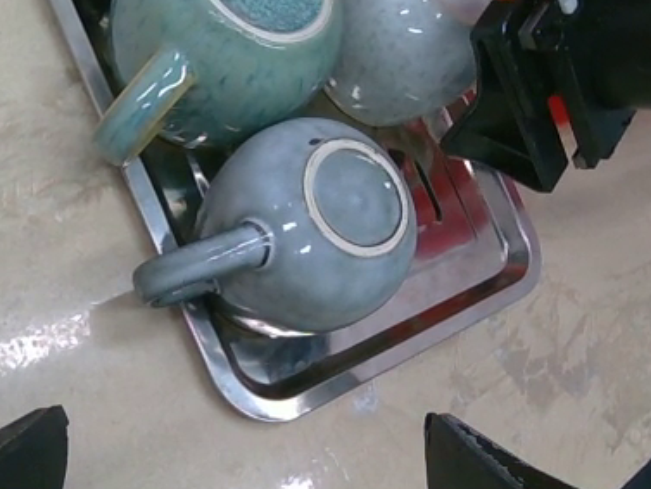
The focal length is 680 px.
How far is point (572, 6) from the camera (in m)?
0.276
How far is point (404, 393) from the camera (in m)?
0.384
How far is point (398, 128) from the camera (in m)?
0.428
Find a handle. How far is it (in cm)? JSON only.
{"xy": [183, 273], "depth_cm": 26.6}
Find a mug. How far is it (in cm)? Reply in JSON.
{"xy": [225, 30], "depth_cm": 27.4}
